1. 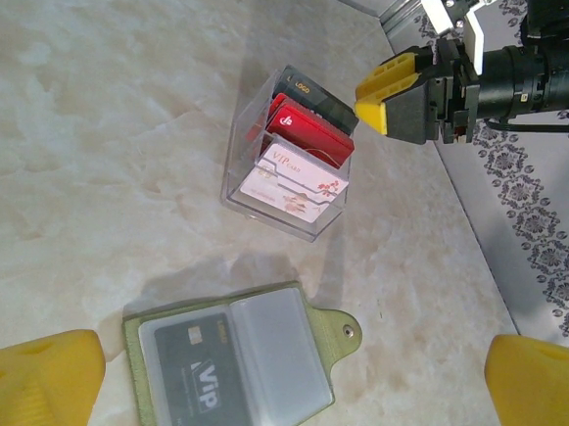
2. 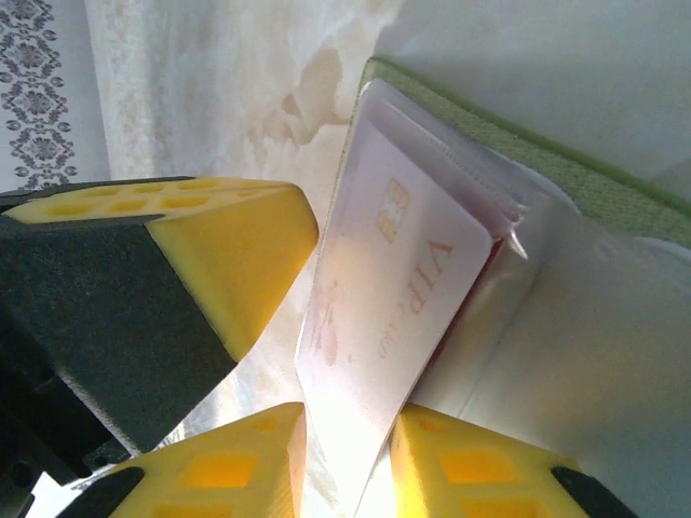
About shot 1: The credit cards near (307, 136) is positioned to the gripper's right.
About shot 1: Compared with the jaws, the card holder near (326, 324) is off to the right.
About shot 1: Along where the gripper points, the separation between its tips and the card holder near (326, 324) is 0.19 metres.
